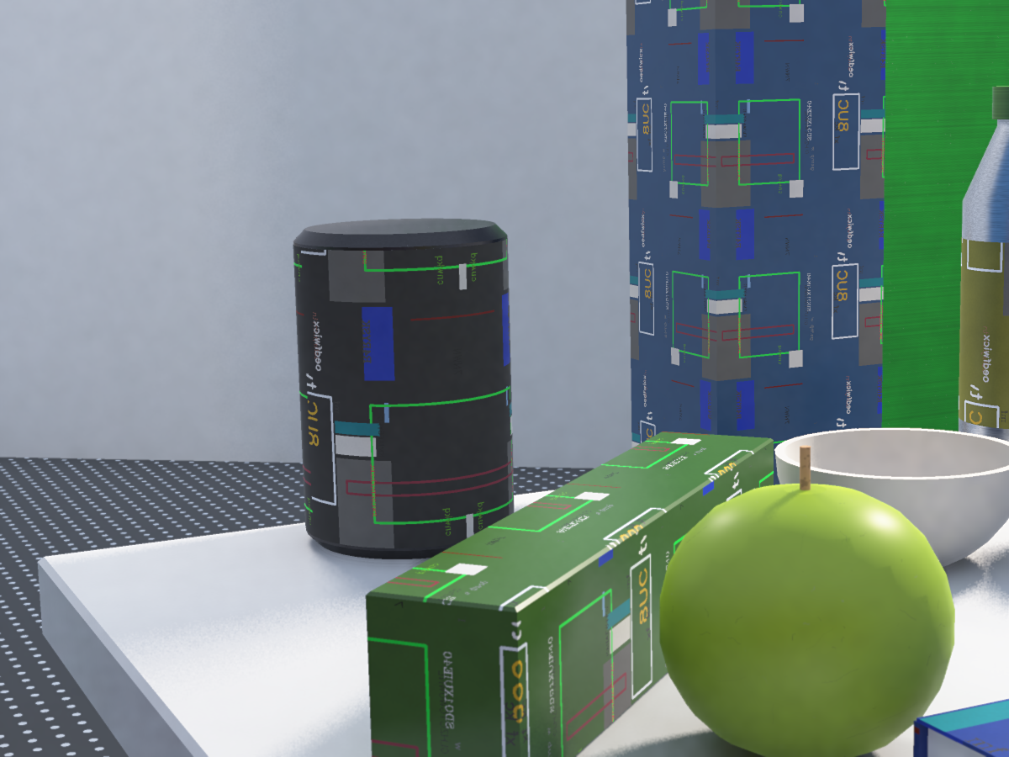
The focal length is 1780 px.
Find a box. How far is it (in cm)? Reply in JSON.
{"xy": [546, 607], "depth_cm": 40.1}
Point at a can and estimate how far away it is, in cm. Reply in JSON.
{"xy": [404, 383], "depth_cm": 58.8}
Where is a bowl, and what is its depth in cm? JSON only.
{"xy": [924, 501], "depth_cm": 54.6}
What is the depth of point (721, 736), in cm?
41.2
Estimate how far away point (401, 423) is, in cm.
59.0
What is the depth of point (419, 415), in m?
0.590
